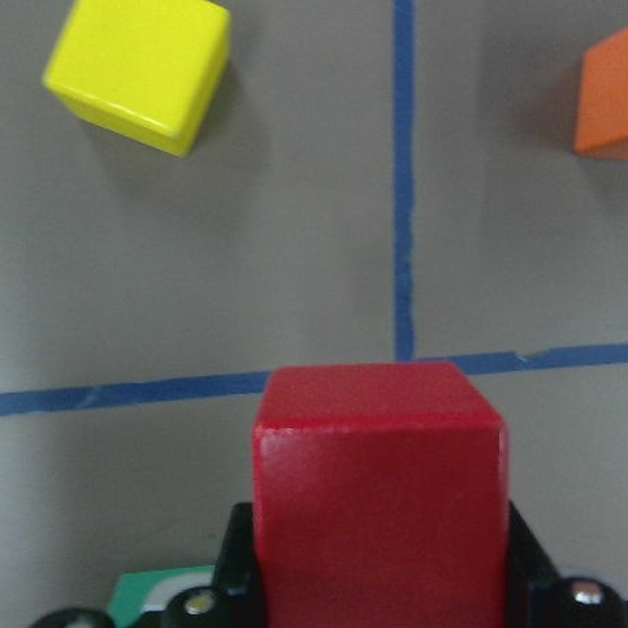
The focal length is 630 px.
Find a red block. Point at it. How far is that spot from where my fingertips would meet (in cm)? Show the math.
Where the fingertips would meet: pixel (370, 535), depth ≈ 16.0 cm
Red block: pixel (382, 476), depth ≈ 12.1 cm
Ahead = object depth − fingertip depth = 12.1 − 16.0 = -3.9 cm
Right of the fingertips ≈ -0.1 cm
Down from the fingertips ≈ -2.5 cm
Straight-line distance = √(ahead² + right² + down²) = √((-3.9)² + (-0.1)² + (-2.5)²) = 4.6 cm
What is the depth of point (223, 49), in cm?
24.1
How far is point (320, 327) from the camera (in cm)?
28.4
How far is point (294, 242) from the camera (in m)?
0.28
